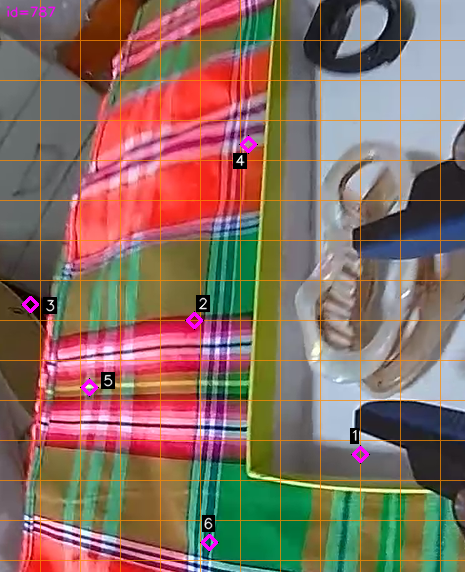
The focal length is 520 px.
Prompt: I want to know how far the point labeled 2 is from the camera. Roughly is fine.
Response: Approximately 24 centimetres.

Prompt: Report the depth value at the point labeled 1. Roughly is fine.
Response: Approximately 17 centimetres.

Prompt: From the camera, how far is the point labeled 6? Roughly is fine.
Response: Approximately 19 centimetres.

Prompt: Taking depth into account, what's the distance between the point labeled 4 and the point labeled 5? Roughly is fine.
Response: Approximately 16 centimetres.

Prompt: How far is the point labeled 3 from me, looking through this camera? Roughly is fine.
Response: Approximately 88 centimetres.

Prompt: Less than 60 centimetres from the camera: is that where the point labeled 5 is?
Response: Yep.

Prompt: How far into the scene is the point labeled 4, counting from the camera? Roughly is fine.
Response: Approximately 27 centimetres.

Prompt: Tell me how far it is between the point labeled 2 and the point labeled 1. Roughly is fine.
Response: Approximately 10 centimetres.

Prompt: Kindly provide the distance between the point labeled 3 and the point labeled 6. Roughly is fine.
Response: Approximately 78 centimetres.

